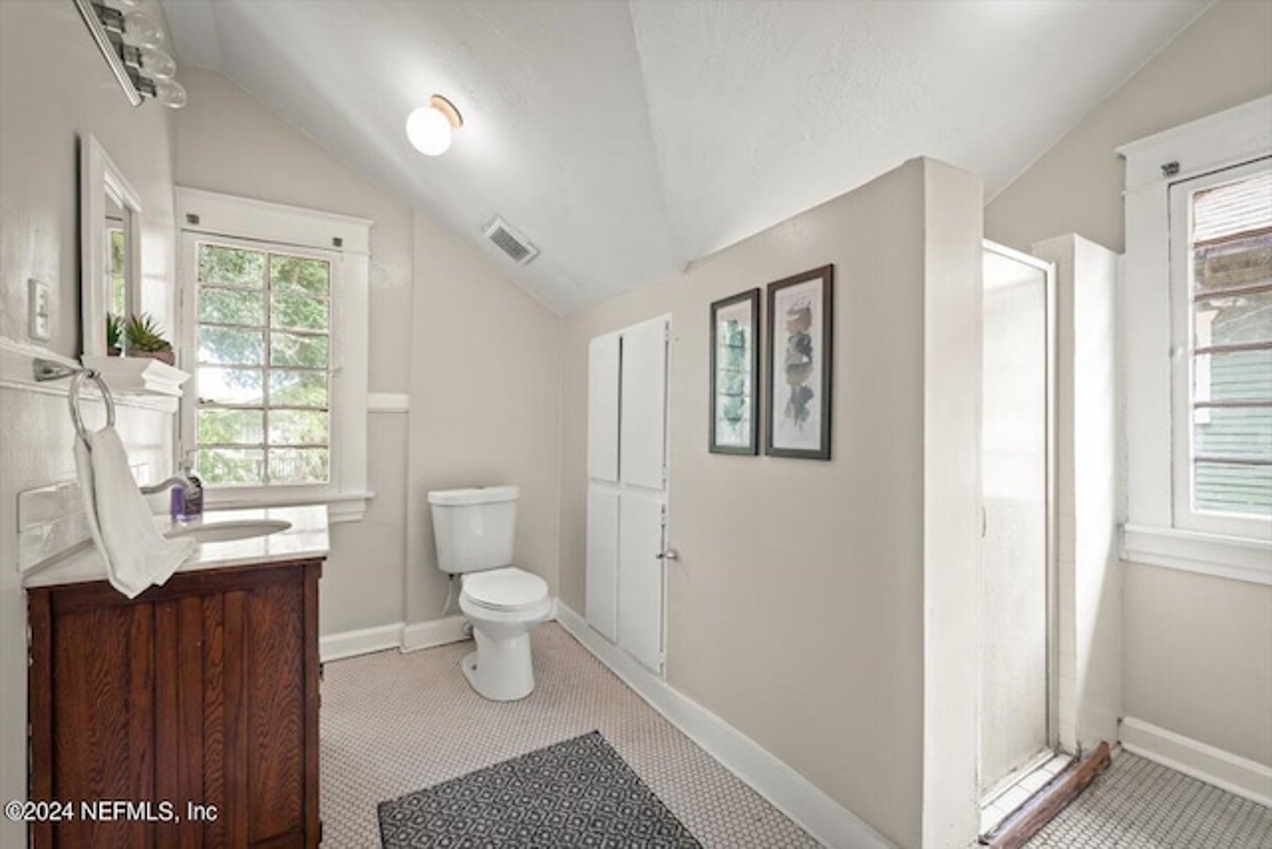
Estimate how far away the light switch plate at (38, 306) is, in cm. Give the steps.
Edges: (37, 279), (39, 340)
Real size ~ 13.0 cm
Apparent size = sqrt((39 - 37)**2 + (340 - 279)**2) = 61 px
Focal length ~ 540 px
Distance = focal length * real size / apparent size = 540 * 13.0 / 61 = 115.1 cm
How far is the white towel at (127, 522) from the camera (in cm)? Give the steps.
Edges: (76, 434), (171, 576)
Real size ~ 32.1 cm
Apparent size = sqrt((171 - 76)**2 + (576 - 434)**2) = 171 px
Distance = focal length * real size / apparent size = 540 * 32.1 / 171 = 101.4 cm
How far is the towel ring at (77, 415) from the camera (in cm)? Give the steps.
Edges: (72, 369), (90, 444)
Real size ~ 14.9 cm
Apparent size = sqrt((90 - 72)**2 + (444 - 369)**2) = 77 px
Distance = focal length * real size / apparent size = 540 * 14.9 / 77 = 104.5 cm
